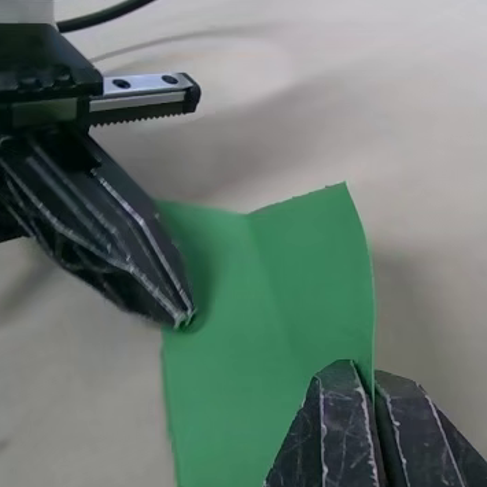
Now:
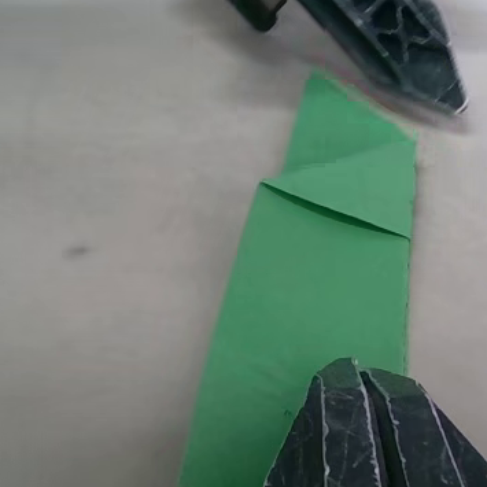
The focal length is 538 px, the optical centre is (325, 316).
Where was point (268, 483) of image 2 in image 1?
on the gripper
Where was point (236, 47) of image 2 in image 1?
hidden
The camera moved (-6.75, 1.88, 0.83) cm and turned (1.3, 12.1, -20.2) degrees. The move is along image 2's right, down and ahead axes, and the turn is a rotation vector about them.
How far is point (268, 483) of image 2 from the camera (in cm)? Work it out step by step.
Same point in image 1: it moves with the camera, so can't triangulate
Depth by eye ≈ 7.0 cm
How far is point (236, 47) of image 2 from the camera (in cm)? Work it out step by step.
Same point in image 1: hidden, so can't triangulate
Depth by eye ≈ 16.7 cm
